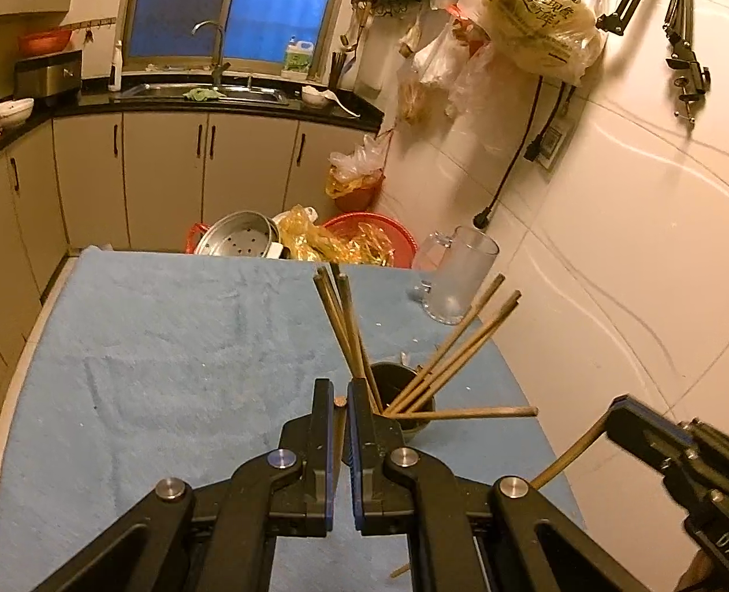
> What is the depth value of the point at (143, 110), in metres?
~1.040 metres
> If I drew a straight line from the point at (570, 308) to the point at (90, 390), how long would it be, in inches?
~29.0 inches
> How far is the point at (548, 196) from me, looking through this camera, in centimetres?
~61.3 centimetres
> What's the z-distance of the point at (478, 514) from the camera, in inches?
~2.6 inches
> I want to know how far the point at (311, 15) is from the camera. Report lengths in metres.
~1.477 metres
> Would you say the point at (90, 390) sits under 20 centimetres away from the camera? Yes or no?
No
